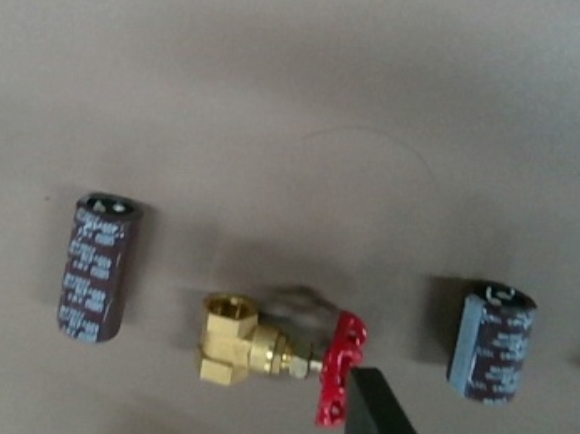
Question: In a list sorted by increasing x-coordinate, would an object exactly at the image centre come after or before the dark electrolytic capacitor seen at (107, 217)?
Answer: after

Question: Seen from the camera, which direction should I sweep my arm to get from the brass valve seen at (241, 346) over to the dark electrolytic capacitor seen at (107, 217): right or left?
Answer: left

